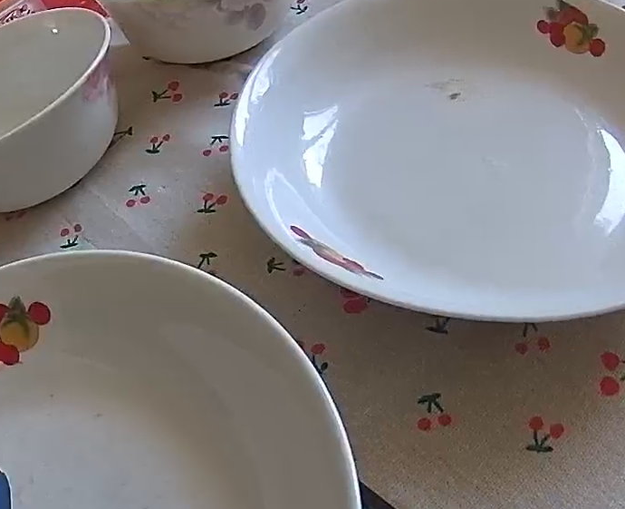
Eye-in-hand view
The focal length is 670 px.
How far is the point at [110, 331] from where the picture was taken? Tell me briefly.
Roughly 172 mm from the viewpoint.
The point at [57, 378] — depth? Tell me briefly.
Its depth is about 173 mm.
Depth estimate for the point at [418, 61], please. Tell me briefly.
The depth is 283 mm.
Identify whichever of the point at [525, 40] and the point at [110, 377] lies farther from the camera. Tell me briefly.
The point at [525, 40] is more distant.
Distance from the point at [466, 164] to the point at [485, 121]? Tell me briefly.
The distance is about 28 mm.
